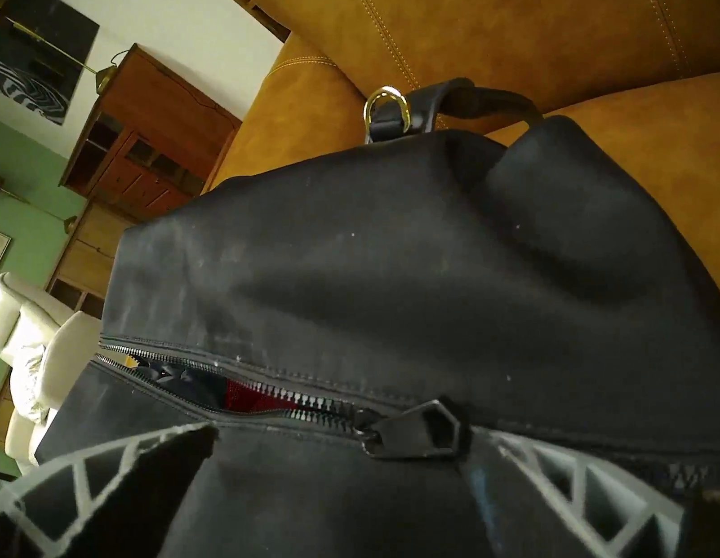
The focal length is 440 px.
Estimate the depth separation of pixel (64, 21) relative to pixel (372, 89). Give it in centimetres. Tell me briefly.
Roughly 150 cm farther from the camera.
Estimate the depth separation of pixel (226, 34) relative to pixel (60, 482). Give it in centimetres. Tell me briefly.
Roughly 197 cm farther from the camera.
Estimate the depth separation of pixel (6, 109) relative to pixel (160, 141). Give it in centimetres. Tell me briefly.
Roughly 76 cm farther from the camera.
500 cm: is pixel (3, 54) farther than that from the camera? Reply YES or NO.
NO
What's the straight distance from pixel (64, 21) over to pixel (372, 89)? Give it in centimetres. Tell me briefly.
approx 251 cm
